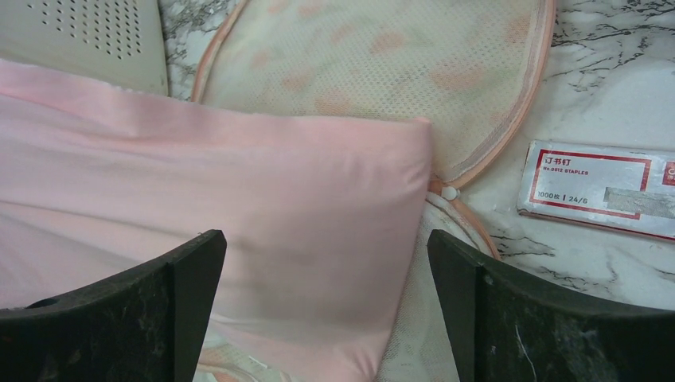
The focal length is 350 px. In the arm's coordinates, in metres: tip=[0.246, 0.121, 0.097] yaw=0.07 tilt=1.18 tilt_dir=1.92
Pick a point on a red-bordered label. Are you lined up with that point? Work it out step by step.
Red-bordered label: at (634, 216)
Going straight down, the gripper lands at: (367, 241)
Error right in the picture ≈ 0.115 m
Error up in the picture ≈ 0.007 m
Picture right, in the arm's axes = (cos(yaw), sin(yaw)) = (cos(0.07), sin(0.07)) = (0.998, 0.070)
Picture up, in the arm's axes = (-sin(yaw), cos(yaw)) = (-0.070, 0.998)
Move = error right * picture right + error up * picture up = 0.115 * (0.998, 0.070) + 0.007 * (-0.070, 0.998) = (0.114, 0.015) m
Target = tip + move = (0.246, 0.121) + (0.114, 0.015) = (0.360, 0.136) m
Length of the move = sqrt(0.114^2 + 0.015^2) = 0.115 m
Lined up (within 0.02 m)? 0.115 >= 0.02, so no
